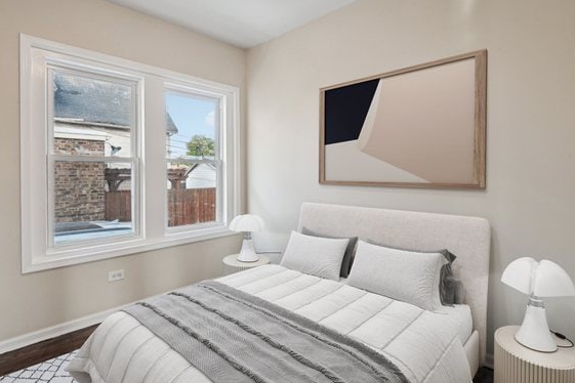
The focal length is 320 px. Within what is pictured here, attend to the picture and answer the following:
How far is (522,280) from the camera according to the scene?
174 cm

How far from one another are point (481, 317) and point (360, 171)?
4.76 feet

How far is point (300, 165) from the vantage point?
3.51m

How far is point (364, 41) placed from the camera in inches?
114

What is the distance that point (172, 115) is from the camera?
11.8 ft

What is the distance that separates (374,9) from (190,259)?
317 cm

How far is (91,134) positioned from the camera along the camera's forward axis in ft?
9.81

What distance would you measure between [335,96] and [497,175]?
1.57m

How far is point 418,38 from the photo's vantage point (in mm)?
2556

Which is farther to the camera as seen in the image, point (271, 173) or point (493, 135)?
point (271, 173)

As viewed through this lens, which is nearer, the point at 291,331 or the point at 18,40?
the point at 291,331

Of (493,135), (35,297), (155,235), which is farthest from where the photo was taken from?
(155,235)

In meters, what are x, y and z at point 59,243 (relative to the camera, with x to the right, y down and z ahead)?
(-2.02, 0.46, 2.83)

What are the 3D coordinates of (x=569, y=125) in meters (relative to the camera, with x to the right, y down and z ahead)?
(1.72, -0.40, 1.94)

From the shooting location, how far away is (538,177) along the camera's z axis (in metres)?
2.06

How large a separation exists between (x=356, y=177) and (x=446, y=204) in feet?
2.70

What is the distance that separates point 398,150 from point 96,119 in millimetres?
2802

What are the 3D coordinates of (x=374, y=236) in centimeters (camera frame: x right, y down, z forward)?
(74, 38, 271)

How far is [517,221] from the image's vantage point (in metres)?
2.15

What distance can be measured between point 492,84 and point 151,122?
305 cm

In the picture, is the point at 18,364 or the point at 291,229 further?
the point at 291,229

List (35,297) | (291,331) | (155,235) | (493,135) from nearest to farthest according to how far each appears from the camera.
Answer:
(291,331), (493,135), (35,297), (155,235)

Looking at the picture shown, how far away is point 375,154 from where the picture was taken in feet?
9.34
